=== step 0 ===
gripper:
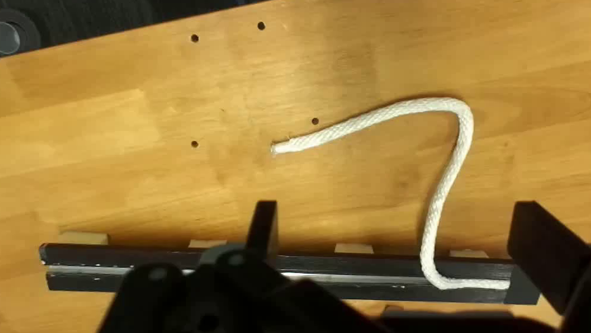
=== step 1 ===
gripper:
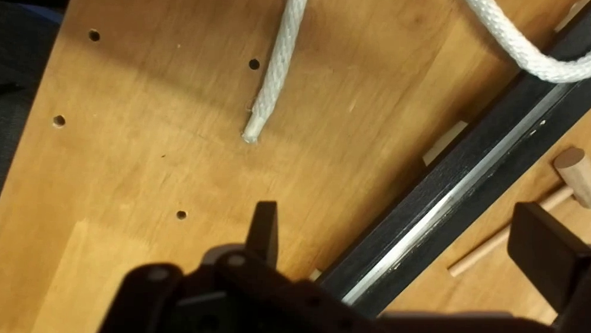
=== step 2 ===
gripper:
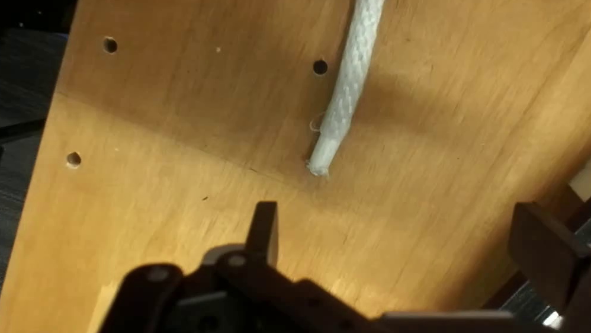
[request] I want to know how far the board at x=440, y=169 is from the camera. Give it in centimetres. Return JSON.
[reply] {"answer_cm": 28.9}
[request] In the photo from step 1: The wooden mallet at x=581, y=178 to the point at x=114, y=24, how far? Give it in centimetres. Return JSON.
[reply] {"answer_cm": 45.2}
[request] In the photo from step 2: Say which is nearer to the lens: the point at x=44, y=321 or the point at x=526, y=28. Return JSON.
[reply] {"answer": "point at x=526, y=28"}
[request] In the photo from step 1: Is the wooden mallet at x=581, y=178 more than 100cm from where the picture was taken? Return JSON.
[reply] {"answer": false}
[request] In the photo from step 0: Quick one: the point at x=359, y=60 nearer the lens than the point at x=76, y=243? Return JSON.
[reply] {"answer": true}
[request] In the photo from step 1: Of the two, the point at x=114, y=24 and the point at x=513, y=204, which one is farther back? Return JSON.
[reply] {"answer": "point at x=513, y=204"}
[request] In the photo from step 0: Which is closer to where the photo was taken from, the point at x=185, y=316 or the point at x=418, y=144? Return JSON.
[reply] {"answer": "point at x=185, y=316"}
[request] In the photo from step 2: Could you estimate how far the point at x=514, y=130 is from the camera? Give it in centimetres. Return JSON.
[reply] {"answer_cm": 28.0}
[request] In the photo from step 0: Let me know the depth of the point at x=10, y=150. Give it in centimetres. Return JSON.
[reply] {"answer_cm": 58.4}
